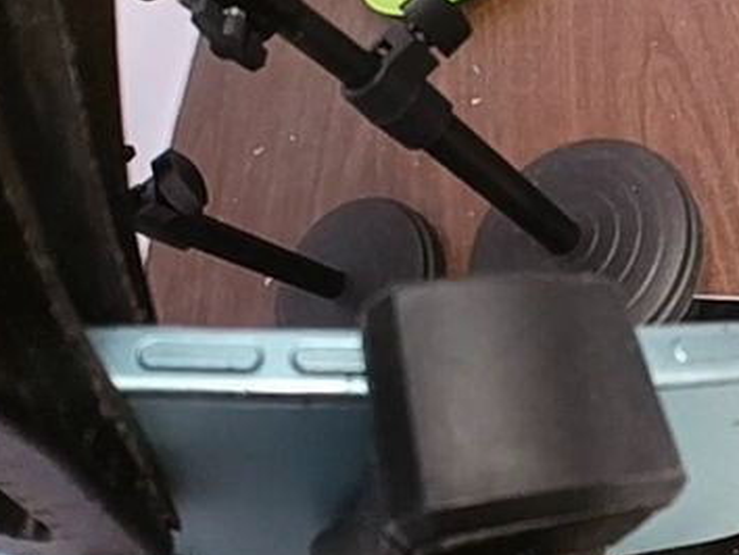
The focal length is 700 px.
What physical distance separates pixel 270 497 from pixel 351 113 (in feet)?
1.31

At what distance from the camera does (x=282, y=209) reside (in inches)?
18.36

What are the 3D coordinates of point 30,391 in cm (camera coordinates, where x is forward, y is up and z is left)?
(4.3, -0.7, 2.3)

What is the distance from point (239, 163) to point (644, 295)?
345mm

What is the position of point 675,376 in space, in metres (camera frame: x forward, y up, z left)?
(0.066, -0.010, -0.031)

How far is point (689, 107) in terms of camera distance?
29.8 centimetres

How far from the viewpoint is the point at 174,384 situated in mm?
60

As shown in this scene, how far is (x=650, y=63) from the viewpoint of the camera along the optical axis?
1.051 feet

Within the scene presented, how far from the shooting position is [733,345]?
2.71 inches

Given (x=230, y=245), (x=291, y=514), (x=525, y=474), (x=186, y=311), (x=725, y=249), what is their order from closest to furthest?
(x=525, y=474)
(x=291, y=514)
(x=725, y=249)
(x=230, y=245)
(x=186, y=311)

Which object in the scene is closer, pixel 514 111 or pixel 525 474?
pixel 525 474

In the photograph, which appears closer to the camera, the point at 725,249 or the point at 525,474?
the point at 525,474

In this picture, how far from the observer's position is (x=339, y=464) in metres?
0.07

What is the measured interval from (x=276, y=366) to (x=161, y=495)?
2.2 cm

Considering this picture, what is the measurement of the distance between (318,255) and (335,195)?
0.175 ft

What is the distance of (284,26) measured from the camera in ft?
0.59

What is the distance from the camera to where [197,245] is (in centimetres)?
30.8

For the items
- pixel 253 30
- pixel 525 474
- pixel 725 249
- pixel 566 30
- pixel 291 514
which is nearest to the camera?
pixel 525 474

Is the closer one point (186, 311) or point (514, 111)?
point (514, 111)

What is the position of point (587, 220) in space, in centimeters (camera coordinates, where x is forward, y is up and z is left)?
(28.9, 2.5, -9.3)

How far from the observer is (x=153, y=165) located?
0.893ft

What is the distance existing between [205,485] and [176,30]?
2.259 feet

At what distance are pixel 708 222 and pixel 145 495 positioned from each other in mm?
272
